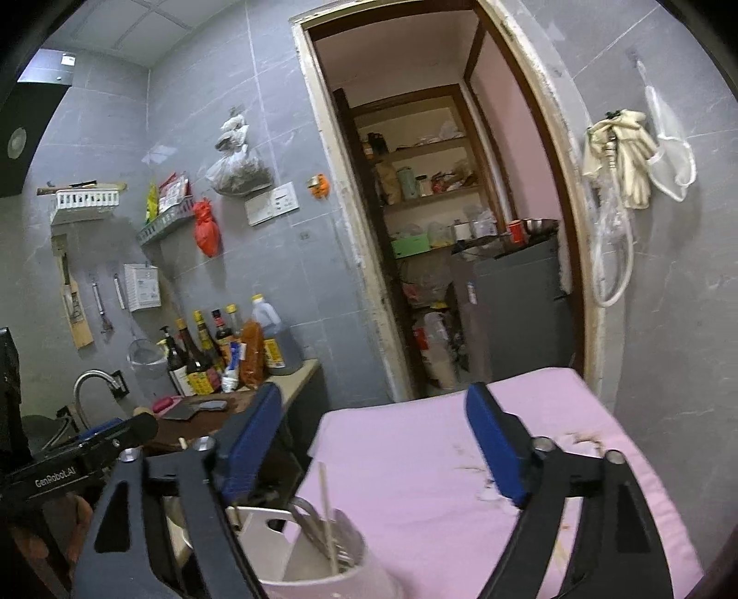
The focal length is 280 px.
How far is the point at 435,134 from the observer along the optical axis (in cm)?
179.8

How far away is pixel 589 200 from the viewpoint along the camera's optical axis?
24.59 inches

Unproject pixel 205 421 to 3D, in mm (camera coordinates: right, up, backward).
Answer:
(-401, -268, -564)

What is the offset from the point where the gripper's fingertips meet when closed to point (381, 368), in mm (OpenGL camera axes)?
(33, -143, -749)

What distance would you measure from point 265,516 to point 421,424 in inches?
12.08

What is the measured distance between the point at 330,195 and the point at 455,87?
1713 mm

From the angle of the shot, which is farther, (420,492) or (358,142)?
(358,142)

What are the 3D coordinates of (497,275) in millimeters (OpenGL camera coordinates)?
(525, 149, -1090)

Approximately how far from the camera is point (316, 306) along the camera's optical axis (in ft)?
2.775

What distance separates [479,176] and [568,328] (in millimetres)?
1278

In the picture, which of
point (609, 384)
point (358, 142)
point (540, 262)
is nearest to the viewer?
point (609, 384)

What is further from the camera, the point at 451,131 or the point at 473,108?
the point at 451,131

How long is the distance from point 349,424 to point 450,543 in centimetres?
29.7

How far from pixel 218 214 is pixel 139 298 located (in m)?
0.389

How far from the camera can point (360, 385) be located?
2.950 ft

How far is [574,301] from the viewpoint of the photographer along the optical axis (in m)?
0.840

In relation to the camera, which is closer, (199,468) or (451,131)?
(199,468)

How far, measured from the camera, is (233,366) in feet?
2.573

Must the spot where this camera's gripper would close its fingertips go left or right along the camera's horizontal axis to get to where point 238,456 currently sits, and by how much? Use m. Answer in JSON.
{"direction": "left", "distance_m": 0.040}

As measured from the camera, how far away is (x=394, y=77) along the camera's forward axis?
1.586 m

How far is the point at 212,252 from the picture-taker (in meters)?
0.791

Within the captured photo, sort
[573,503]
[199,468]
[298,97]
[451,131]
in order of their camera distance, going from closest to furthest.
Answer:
[199,468] → [573,503] → [298,97] → [451,131]

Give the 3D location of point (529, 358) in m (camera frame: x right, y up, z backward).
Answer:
(0.742, -0.223, -1.170)

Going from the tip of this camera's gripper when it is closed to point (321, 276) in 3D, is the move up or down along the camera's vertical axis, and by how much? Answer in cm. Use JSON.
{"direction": "up", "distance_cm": 13.7}

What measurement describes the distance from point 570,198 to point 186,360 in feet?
4.368

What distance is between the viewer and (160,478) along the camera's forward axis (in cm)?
5.5

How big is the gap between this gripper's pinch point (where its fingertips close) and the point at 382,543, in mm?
260
